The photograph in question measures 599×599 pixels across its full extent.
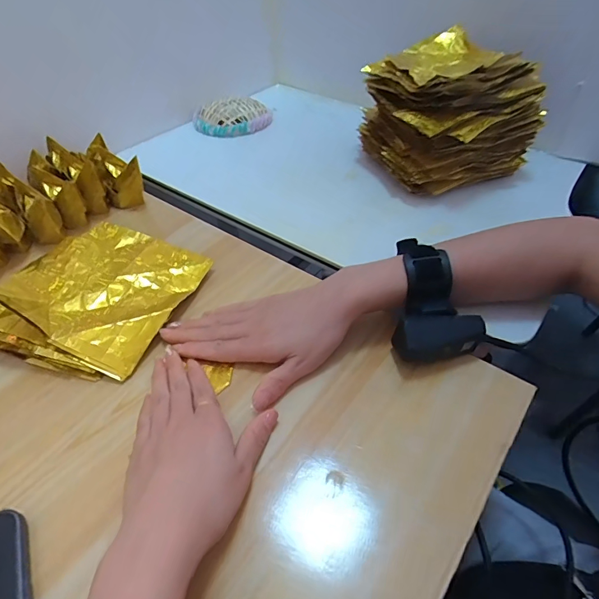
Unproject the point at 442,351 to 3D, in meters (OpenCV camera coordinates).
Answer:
(0.119, 0.044, 0.340)

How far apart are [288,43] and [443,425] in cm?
63.4

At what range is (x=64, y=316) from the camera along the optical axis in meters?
0.350

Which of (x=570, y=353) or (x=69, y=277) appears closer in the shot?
(x=69, y=277)

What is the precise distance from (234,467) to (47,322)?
0.681 ft

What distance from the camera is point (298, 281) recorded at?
418 millimetres

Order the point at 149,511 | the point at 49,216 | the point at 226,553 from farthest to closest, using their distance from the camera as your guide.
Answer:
1. the point at 49,216
2. the point at 226,553
3. the point at 149,511

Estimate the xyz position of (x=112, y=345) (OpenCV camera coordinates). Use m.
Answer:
(-0.156, 0.039, 0.341)

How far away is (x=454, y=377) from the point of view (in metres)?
0.335

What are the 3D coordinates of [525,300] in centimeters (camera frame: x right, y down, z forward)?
(20.0, 0.1, 36.2)

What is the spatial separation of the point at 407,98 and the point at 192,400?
0.408 metres

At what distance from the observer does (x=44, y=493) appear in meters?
0.279

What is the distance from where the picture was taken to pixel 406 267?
1.106 feet

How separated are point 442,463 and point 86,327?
0.300 metres

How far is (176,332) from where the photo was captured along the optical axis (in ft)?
1.180

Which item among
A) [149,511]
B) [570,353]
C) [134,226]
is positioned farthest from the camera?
[570,353]

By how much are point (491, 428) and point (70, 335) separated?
0.339m

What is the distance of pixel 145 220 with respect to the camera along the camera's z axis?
0.514 meters

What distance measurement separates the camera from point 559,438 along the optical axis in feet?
3.328

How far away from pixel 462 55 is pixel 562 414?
87.4 cm

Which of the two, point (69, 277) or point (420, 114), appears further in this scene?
point (420, 114)

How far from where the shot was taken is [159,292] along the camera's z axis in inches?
15.28

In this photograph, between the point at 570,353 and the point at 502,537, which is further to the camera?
the point at 570,353
